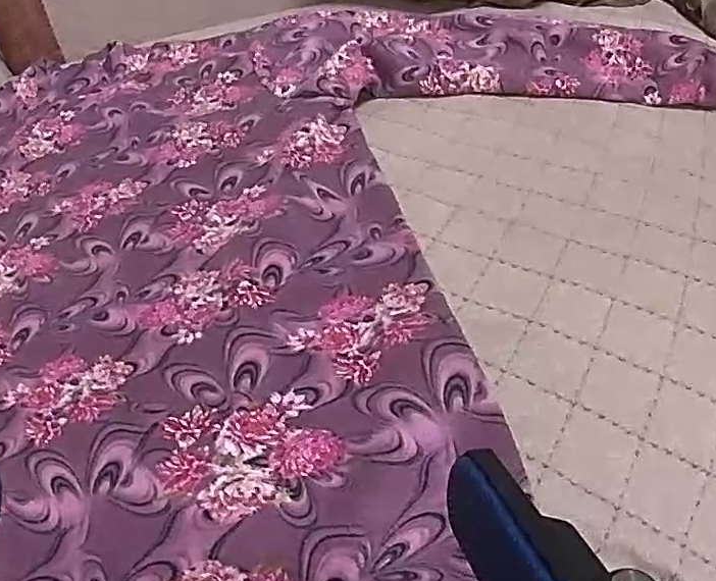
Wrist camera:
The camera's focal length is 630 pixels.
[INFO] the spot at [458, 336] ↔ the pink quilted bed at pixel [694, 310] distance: 120 mm
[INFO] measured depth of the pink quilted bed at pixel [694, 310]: 271 mm
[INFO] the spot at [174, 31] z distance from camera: 653 mm
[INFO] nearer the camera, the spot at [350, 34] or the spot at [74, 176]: The spot at [74, 176]
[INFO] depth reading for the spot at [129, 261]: 336 mm
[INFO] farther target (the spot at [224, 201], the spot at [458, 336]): The spot at [224, 201]
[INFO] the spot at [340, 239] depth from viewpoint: 329 mm
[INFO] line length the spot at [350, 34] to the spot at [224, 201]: 236 mm
